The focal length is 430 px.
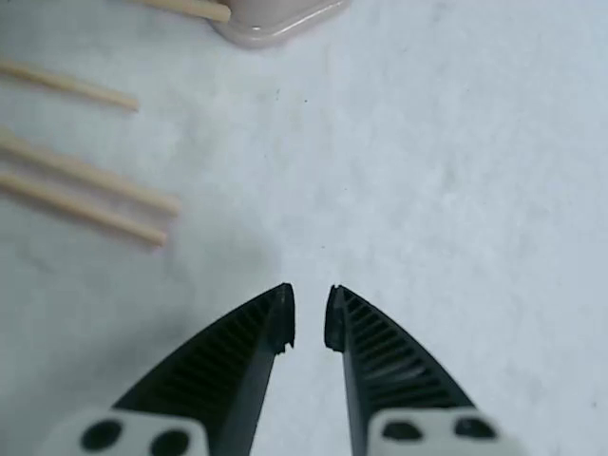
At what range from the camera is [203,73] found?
0.151m

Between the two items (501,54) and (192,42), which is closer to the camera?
(192,42)

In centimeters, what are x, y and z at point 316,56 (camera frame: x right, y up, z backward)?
(0.1, 6.7, -16.8)

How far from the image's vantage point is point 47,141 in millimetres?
130

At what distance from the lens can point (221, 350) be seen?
0.315 feet

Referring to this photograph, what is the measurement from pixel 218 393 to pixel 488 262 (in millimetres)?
130

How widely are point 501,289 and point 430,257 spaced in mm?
35

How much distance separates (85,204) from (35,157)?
2.0 centimetres

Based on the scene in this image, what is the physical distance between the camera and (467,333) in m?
0.167

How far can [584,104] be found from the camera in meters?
0.214

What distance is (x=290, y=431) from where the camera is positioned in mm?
138

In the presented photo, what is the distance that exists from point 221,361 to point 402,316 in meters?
0.085

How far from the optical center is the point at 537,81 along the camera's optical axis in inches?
8.11

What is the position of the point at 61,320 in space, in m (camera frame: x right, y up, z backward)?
(-0.072, -0.026, -0.123)

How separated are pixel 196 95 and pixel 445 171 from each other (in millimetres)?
102

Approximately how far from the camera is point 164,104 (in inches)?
5.67

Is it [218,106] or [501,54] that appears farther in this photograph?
[501,54]

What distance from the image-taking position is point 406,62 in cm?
18.2

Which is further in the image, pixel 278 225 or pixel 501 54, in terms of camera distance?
pixel 501 54

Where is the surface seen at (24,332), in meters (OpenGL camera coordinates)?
(-0.081, -0.029, -0.119)

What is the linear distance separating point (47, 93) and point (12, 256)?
0.167 feet
